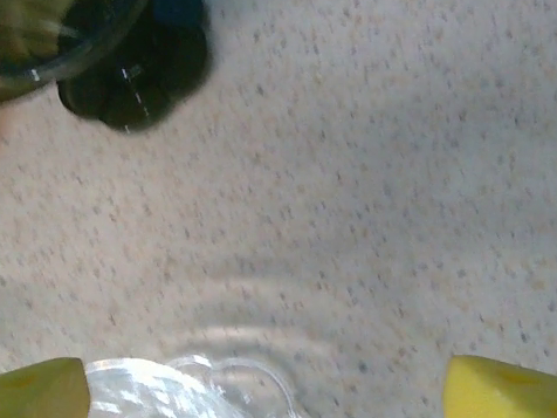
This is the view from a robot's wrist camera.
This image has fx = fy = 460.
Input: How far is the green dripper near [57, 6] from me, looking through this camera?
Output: 0.23 metres.
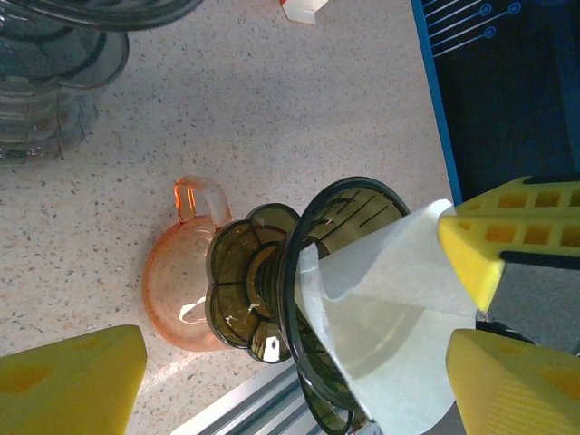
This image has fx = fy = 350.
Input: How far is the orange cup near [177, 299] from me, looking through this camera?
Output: 0.27 metres.
